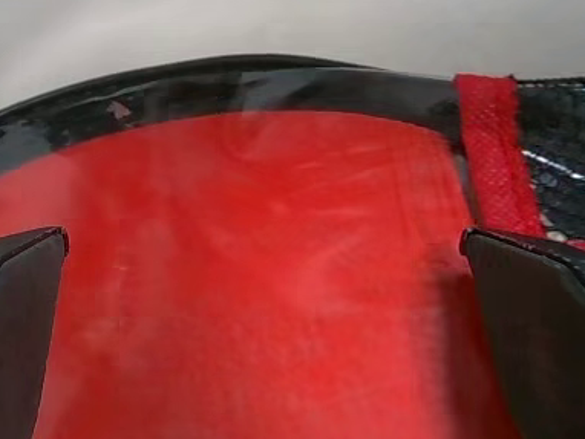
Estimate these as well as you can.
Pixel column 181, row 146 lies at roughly 5.6in from the camera.
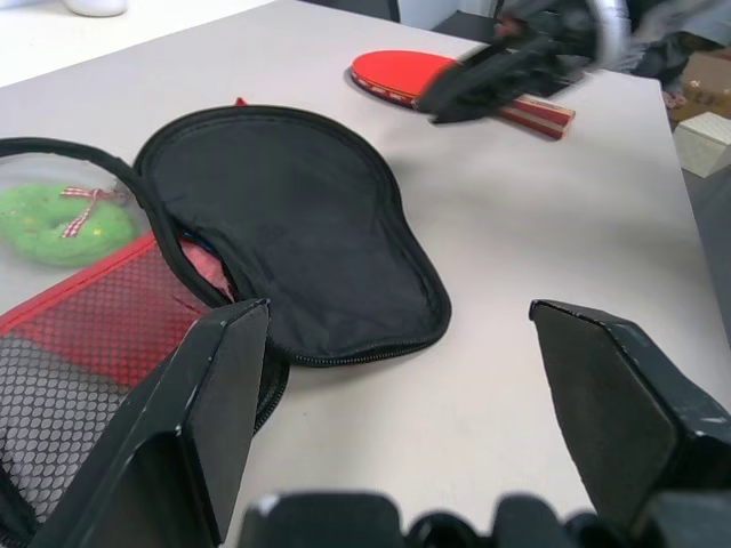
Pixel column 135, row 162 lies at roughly 12.1in from the camera.
